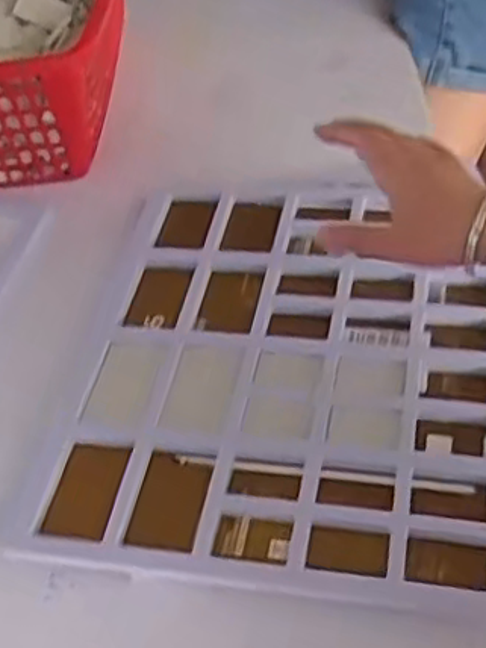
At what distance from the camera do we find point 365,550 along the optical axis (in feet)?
1.910

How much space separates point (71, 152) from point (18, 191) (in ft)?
0.293

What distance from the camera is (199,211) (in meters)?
0.870

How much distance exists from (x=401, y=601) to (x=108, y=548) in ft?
0.659

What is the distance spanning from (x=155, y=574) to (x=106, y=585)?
0.035m

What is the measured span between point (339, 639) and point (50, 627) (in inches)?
7.58

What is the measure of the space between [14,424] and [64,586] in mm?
152

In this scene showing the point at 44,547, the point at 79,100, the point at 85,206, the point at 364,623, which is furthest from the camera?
the point at 85,206

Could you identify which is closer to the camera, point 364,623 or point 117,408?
point 364,623

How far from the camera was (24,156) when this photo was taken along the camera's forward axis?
2.922 ft

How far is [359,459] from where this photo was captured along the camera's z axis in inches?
24.22

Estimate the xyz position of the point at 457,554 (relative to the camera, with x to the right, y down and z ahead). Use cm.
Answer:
(14.3, 15.4, 56.7)

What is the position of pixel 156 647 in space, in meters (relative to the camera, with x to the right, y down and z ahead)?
(-0.056, 0.211, 0.553)

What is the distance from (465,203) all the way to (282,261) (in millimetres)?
257

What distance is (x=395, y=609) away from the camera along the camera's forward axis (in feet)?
1.766

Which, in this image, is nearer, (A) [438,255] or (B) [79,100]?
(A) [438,255]

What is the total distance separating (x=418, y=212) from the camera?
1.790 ft

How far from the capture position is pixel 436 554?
1.864ft

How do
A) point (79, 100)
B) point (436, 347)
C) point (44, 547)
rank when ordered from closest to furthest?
point (44, 547) < point (436, 347) < point (79, 100)

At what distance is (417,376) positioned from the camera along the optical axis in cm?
64.4

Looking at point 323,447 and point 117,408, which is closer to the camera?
point 323,447

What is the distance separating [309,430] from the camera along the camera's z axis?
617 millimetres

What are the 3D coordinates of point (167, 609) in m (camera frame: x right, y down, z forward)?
(-0.050, 0.189, 0.561)
